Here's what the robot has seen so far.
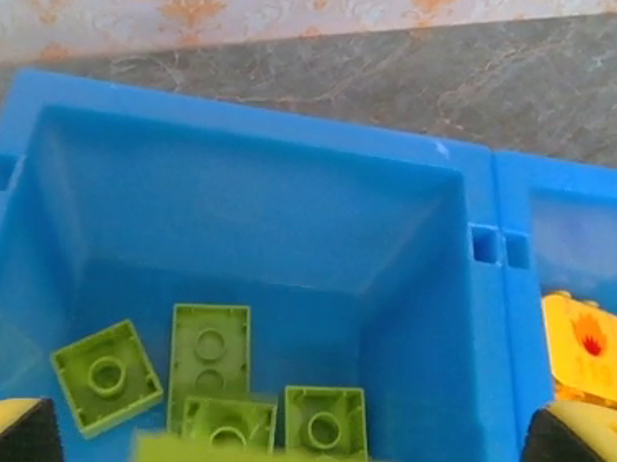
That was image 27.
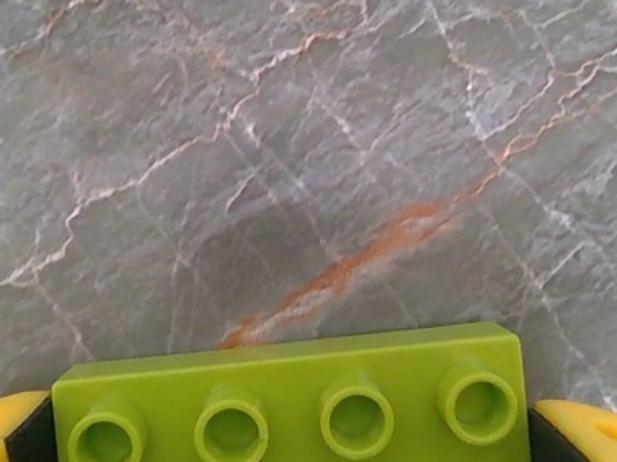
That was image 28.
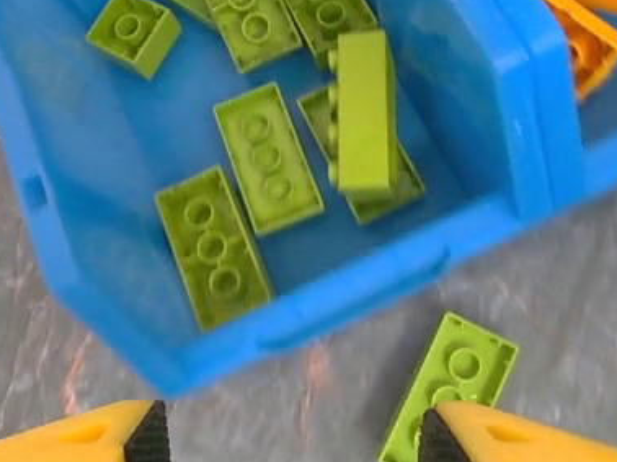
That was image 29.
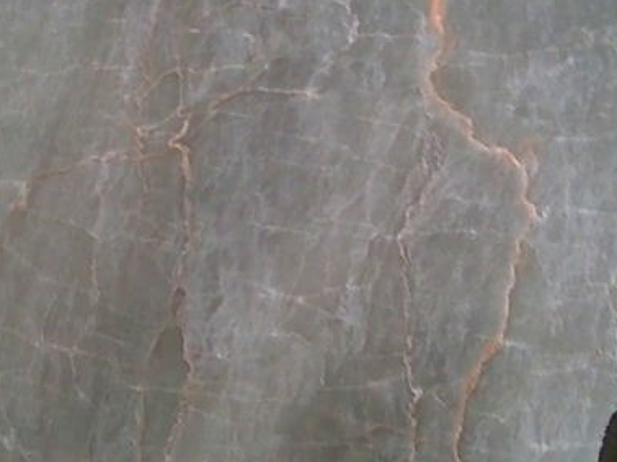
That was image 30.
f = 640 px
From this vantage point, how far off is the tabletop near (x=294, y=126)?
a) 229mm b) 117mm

a

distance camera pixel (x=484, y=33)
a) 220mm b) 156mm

a

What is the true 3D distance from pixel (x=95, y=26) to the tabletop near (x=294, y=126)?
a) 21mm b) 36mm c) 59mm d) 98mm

d

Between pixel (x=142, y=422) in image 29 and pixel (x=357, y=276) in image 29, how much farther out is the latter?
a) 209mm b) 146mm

b

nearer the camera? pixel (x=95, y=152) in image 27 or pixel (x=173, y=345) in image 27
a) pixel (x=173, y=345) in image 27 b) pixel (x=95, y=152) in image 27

b

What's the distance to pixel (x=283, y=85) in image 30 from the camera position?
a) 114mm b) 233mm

b

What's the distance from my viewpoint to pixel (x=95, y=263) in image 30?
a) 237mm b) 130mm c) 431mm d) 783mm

a

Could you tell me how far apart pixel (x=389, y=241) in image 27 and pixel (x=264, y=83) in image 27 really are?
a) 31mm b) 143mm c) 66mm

b

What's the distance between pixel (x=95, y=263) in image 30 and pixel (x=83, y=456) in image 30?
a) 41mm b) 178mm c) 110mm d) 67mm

d

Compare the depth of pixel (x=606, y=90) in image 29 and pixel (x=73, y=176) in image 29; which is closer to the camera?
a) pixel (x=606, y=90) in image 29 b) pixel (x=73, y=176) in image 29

b

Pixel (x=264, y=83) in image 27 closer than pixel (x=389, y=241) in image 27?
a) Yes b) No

b

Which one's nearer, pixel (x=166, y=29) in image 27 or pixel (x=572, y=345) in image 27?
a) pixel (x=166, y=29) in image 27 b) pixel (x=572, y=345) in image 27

b

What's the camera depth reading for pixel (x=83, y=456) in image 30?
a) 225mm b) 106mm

a

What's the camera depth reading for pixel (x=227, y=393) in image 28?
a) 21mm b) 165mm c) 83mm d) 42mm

c

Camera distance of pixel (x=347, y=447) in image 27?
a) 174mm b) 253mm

b

